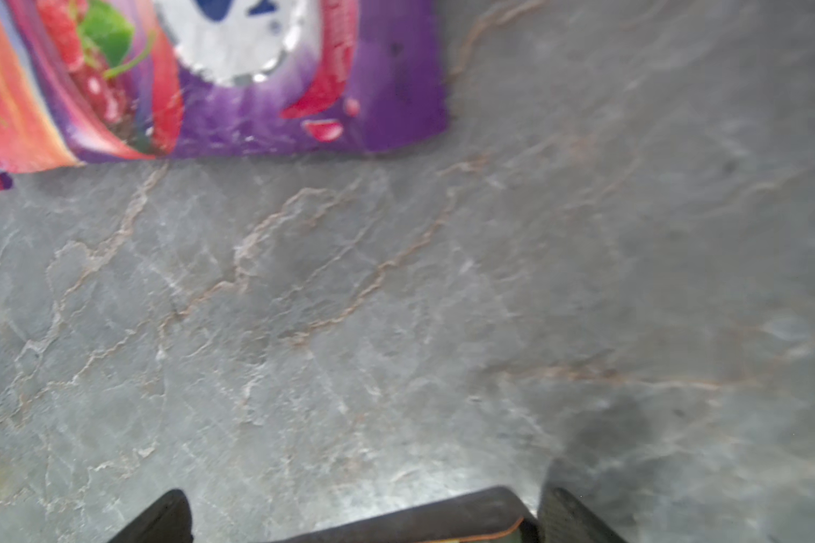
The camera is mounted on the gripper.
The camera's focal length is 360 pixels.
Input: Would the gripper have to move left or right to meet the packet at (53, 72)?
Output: left
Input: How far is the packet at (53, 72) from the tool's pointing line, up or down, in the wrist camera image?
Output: 0.096 metres up
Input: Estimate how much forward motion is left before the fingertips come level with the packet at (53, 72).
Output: 0.044 metres
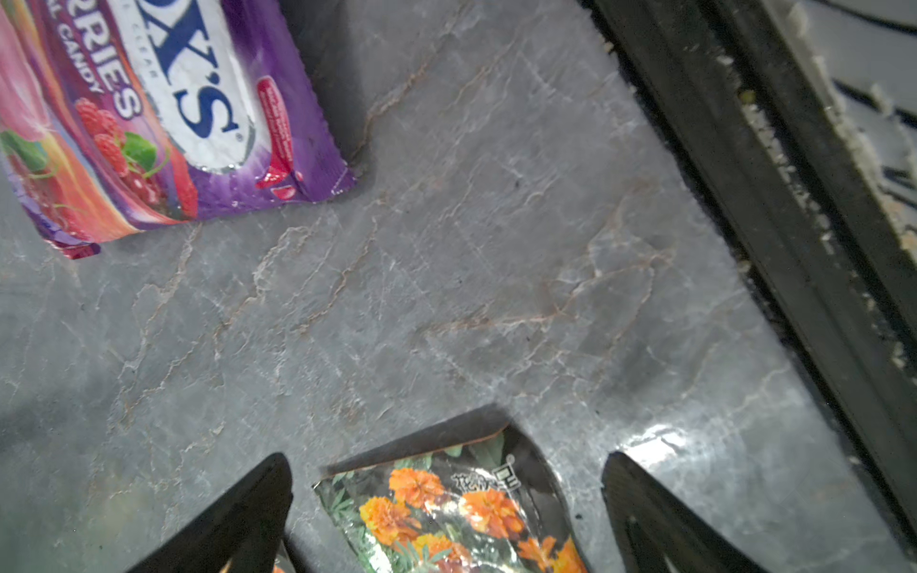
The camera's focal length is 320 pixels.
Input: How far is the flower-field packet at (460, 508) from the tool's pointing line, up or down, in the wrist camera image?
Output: 0.048 metres down
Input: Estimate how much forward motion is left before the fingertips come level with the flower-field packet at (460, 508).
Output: 0.017 metres
